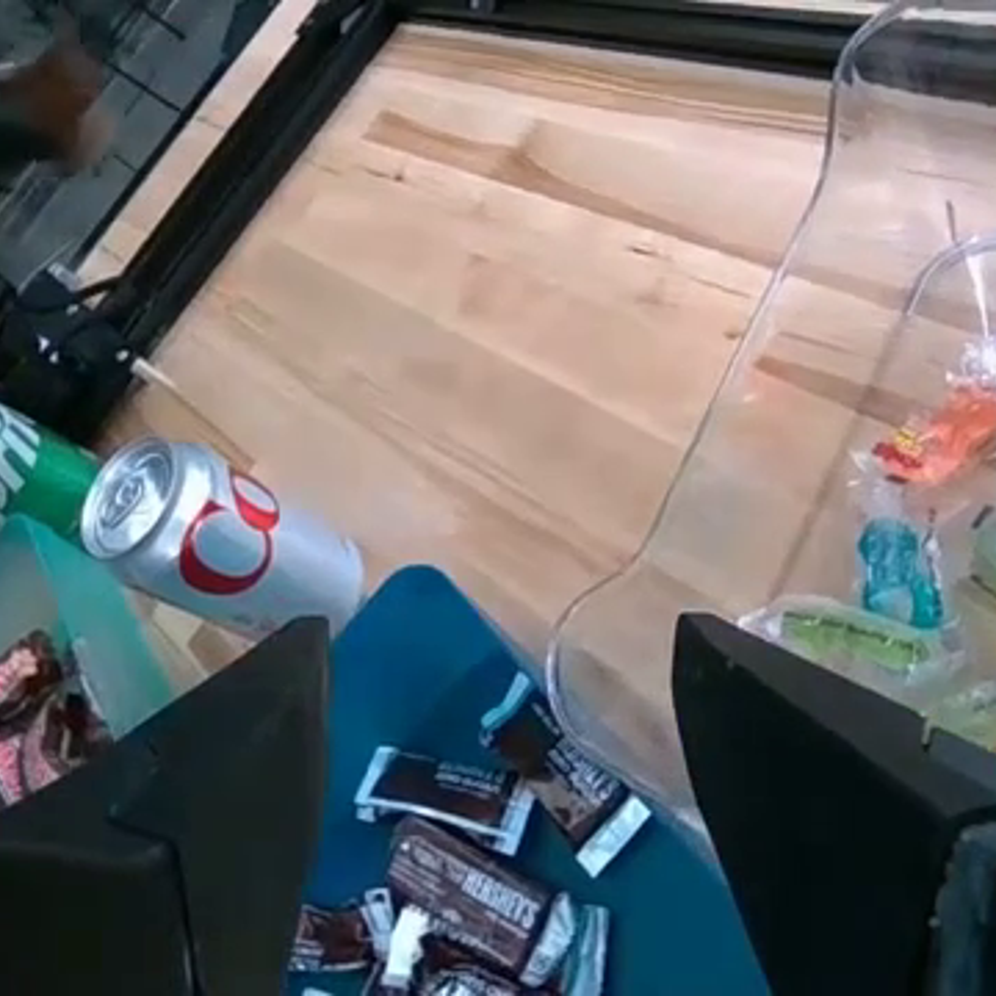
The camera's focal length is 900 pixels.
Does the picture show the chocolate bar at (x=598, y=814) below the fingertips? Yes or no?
Yes.
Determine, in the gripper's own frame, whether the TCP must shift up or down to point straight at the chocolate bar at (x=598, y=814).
To aim directly at the chocolate bar at (x=598, y=814), the end effector must shift, in its own frame, down.
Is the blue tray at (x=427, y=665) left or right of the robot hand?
The blue tray at (x=427, y=665) is positioned to the gripper's left.
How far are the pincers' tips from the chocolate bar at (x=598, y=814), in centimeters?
Measured at the fingertips, my distance to the chocolate bar at (x=598, y=814) is 23.3 centimeters.
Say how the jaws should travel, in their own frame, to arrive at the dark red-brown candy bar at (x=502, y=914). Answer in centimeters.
The hand-frame displacement from the fingertips to the dark red-brown candy bar at (x=502, y=914) is 1.4 centimeters right, 18.8 centimeters down and 14.3 centimeters forward.
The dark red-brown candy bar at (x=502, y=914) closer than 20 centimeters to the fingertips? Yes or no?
No.
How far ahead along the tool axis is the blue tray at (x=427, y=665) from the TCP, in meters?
The axial distance from the jaws to the blue tray at (x=427, y=665) is 0.229 meters.
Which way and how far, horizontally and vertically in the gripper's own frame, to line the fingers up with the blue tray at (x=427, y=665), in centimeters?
To line the gripper up with the blue tray at (x=427, y=665) in its own frame, it should move 1.2 centimeters left and 14.0 centimeters down.
